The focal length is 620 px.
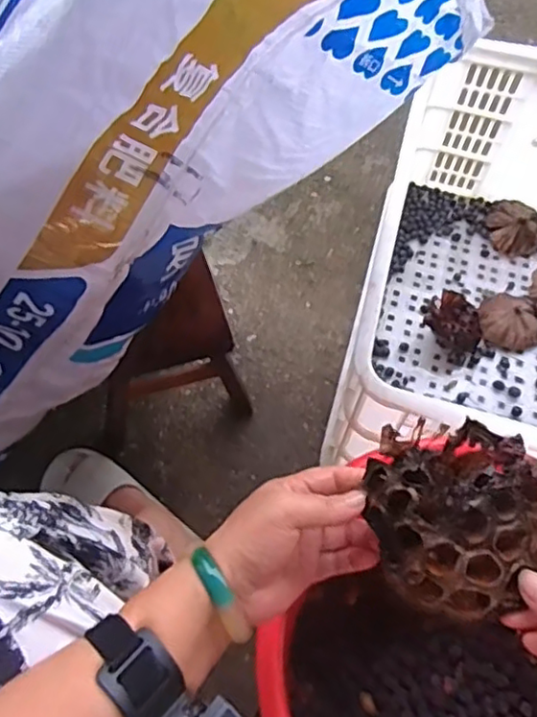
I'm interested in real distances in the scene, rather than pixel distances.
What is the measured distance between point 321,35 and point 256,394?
56.3 centimetres

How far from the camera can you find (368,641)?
2.344 ft

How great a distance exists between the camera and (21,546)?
15.81 inches

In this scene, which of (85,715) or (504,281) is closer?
(85,715)

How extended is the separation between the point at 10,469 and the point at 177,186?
0.545 meters

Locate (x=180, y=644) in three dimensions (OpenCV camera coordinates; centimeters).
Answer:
(-5.0, 15.6, 37.4)

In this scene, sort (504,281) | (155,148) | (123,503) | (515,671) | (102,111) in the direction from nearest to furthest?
1. (102,111)
2. (155,148)
3. (515,671)
4. (123,503)
5. (504,281)

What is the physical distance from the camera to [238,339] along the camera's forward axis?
93.1 cm

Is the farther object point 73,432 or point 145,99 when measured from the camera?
point 73,432

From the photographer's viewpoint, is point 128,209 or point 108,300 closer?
point 128,209

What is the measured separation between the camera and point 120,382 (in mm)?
771

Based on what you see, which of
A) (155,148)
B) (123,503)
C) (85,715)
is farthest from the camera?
(123,503)

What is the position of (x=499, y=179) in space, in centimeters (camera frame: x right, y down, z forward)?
(37.8, -29.5, 100.2)

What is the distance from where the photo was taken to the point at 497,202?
1028 mm

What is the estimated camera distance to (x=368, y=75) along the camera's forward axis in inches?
18.28

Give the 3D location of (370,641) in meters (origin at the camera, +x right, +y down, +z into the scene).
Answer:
(0.104, 0.289, 0.713)

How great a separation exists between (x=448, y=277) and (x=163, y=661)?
2.487 feet

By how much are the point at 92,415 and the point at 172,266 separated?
37.2 cm

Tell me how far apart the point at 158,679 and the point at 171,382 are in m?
0.476

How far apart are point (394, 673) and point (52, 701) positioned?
43.7cm

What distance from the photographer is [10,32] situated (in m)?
0.368

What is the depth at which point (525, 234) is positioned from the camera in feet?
3.231

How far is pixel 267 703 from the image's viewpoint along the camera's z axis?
0.476 metres
